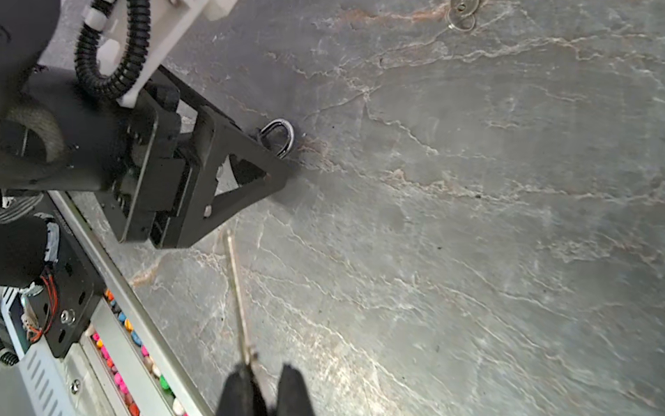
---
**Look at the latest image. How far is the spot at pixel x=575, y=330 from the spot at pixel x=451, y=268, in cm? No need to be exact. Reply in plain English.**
The 3D distance between the spot at pixel x=575, y=330 and the spot at pixel x=451, y=268 comes to 5cm.

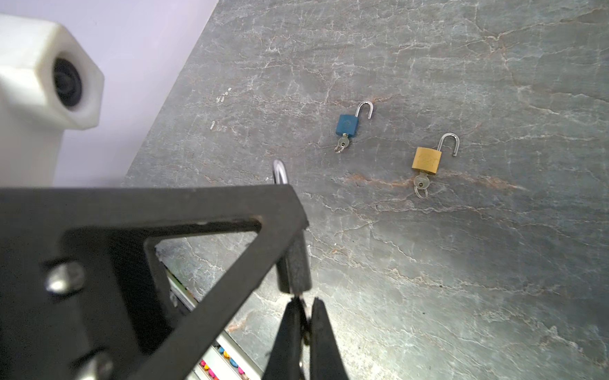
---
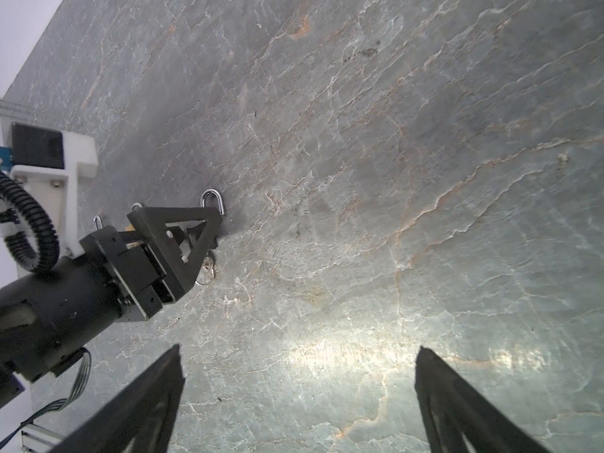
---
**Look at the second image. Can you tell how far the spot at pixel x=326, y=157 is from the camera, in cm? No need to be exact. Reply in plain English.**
The image puts the spot at pixel x=326, y=157 at a depth of 31cm.

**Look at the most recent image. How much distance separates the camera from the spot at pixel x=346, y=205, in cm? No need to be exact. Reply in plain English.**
From the lens, the spot at pixel x=346, y=205 is about 20cm away.

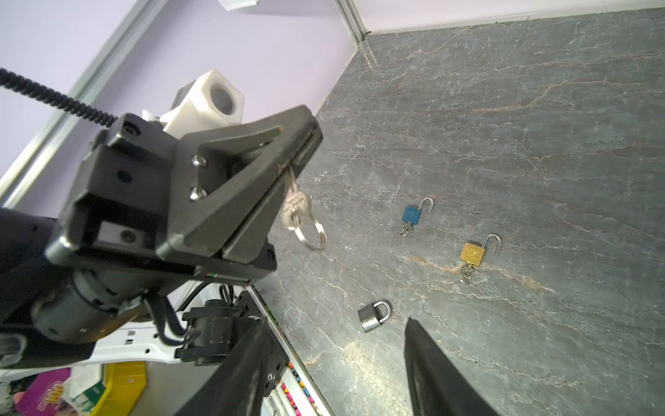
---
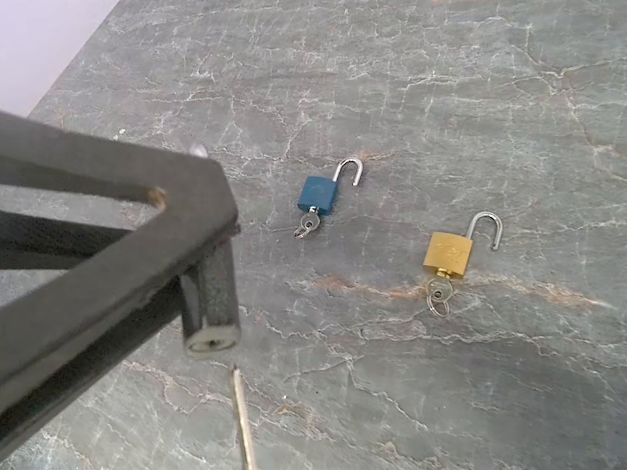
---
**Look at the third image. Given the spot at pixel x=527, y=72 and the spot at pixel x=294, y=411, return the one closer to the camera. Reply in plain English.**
The spot at pixel x=527, y=72 and the spot at pixel x=294, y=411 differ in depth, and the closer of them is the spot at pixel x=527, y=72.

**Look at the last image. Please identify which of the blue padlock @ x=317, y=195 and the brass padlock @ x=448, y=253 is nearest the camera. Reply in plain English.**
Looking at the blue padlock @ x=317, y=195 and the brass padlock @ x=448, y=253, the camera sits closer to the brass padlock.

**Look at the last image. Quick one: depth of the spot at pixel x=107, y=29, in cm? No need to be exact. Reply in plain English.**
The distance between the camera and the spot at pixel x=107, y=29 comes out to 55cm.

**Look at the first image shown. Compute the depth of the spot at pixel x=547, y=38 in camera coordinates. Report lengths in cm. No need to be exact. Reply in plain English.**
The scene depth at the spot at pixel x=547, y=38 is 24cm.

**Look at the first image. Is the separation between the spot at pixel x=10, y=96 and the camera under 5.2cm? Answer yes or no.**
no

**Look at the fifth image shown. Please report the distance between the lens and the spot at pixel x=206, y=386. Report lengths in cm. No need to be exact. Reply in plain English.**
From the lens, the spot at pixel x=206, y=386 is about 29cm away.

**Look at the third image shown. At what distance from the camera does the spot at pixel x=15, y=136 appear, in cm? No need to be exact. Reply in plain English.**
In camera coordinates, the spot at pixel x=15, y=136 has a depth of 16cm.

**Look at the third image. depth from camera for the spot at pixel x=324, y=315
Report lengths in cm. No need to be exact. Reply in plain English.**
As far as I can tell, the spot at pixel x=324, y=315 is 21cm from the camera.

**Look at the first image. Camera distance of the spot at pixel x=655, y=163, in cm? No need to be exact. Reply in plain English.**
The distance from the camera to the spot at pixel x=655, y=163 is 21cm.

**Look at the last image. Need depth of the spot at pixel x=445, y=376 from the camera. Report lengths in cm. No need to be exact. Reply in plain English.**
As far as I can tell, the spot at pixel x=445, y=376 is 26cm from the camera.

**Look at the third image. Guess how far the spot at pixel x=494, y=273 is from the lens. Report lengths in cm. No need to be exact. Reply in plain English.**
The scene depth at the spot at pixel x=494, y=273 is 16cm.

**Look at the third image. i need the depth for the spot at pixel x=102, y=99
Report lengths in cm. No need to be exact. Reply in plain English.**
In camera coordinates, the spot at pixel x=102, y=99 has a depth of 37cm.

